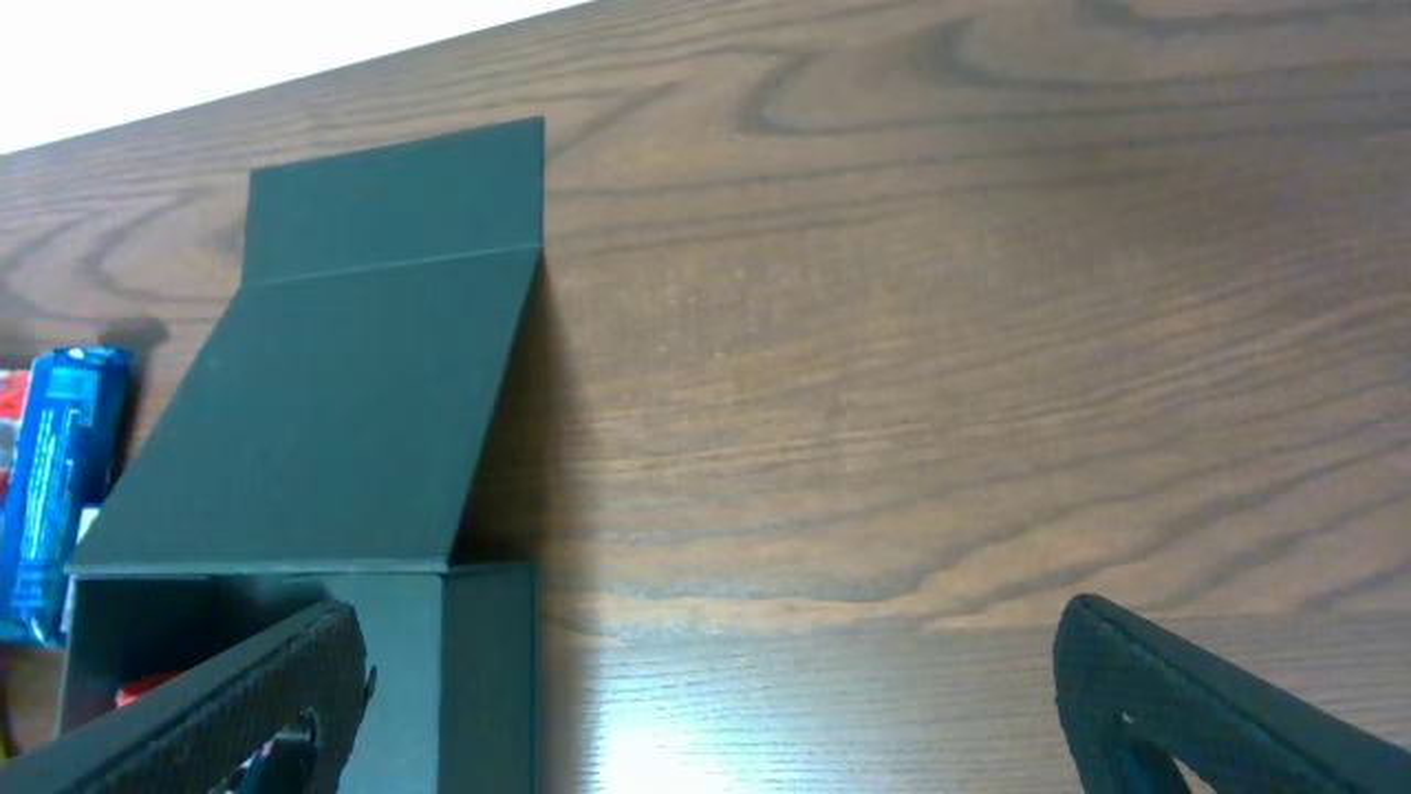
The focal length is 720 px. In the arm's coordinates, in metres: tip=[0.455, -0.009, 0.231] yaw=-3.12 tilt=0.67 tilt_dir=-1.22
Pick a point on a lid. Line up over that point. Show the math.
Lid: pixel (300, 473)
Going straight down, the gripper lands at: (831, 575)
Offset right in the image ≈ -0.233 m
Offset up in the image ≈ 0.044 m
Image right, in the arm's axes = (cos(yaw), sin(yaw)) = (cos(-3.12), sin(-3.12)) = (-1.000, -0.022)
Image up, in the arm's axes = (-sin(yaw), cos(yaw)) = (0.022, -1.000)
Move = offset right * image right + offset up * image up = -0.233 * (-1.000, -0.022) + 0.044 * (0.022, -1.000) = (0.234, -0.039) m
Goal = tip + move = (0.455, -0.009) + (0.234, -0.039) = (0.689, -0.048) m
Distance to move = sqrt(0.234^2 + (-0.039)^2) = 0.237 m
Lined up before the move (within 0.02 m)? 0.237 >= 0.02, so no
